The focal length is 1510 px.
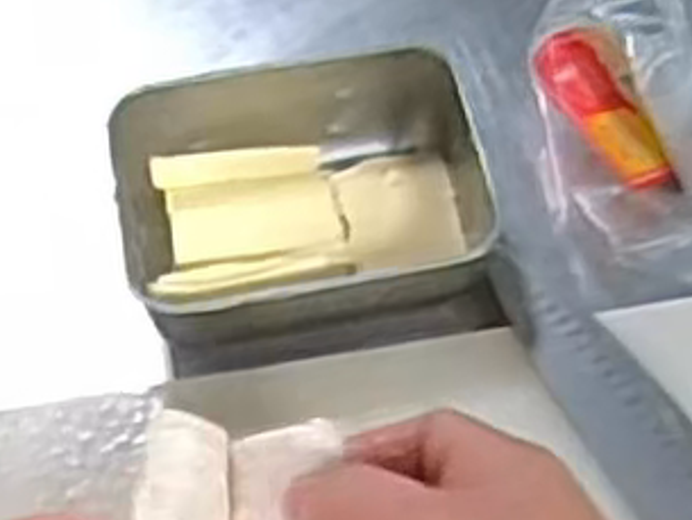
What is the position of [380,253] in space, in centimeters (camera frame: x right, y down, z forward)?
(1.3, -0.3, 57.7)

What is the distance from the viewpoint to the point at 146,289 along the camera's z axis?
1.763 feet

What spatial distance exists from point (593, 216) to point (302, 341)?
122mm

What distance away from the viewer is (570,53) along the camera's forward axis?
60.6cm

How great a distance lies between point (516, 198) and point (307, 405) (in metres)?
0.15

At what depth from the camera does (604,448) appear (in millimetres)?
510

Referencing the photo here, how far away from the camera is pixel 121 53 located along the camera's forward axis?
0.67m

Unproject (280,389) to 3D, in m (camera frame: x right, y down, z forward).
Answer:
(-0.021, 0.042, 0.494)

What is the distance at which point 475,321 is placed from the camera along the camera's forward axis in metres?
0.58

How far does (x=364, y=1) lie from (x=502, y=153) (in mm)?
105

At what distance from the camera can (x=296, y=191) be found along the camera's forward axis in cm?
58.7

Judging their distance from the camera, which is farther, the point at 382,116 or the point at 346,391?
the point at 382,116

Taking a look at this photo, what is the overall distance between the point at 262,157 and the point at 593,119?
132 millimetres

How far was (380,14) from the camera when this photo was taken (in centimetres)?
67.0

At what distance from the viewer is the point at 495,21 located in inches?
26.13

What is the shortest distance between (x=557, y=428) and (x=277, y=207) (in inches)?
5.65

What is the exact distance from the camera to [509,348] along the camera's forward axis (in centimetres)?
54.1

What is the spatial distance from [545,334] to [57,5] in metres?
0.28

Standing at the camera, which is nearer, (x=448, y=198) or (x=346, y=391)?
(x=346, y=391)

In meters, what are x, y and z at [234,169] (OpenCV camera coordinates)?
(-0.043, -0.035, 0.592)
